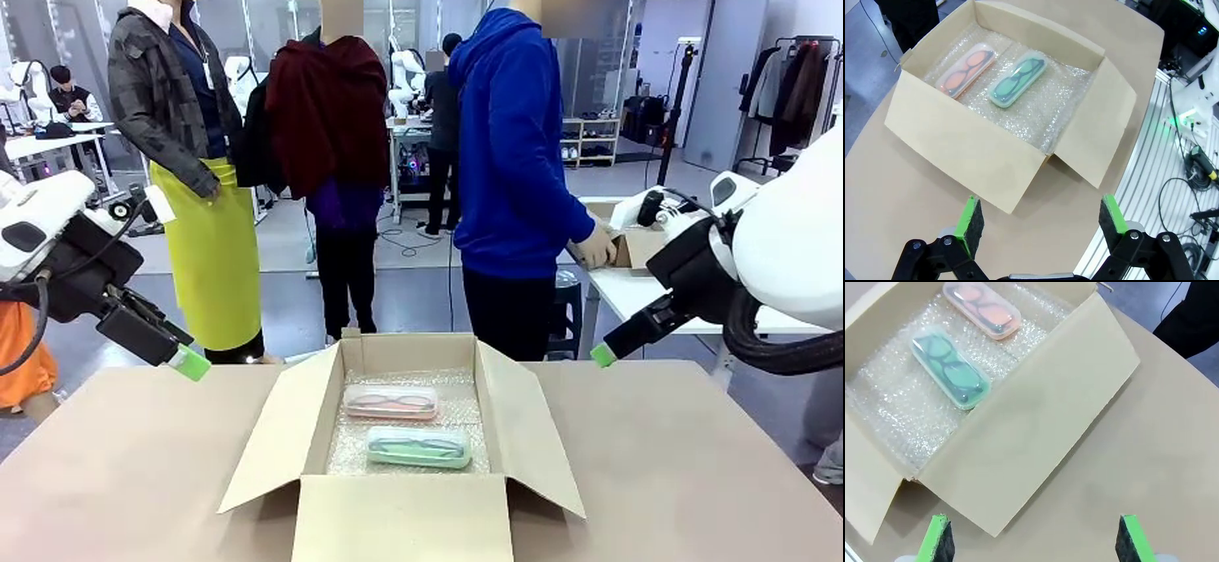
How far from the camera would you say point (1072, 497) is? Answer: Approx. 39.3 cm
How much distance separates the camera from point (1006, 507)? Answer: Approx. 35.0 cm
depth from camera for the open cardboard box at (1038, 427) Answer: Approx. 35.9 cm
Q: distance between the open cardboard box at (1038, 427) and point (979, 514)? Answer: Approx. 12.7 cm
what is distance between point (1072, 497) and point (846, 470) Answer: Approx. 30.0 cm
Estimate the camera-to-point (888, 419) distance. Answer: Approx. 40.7 cm
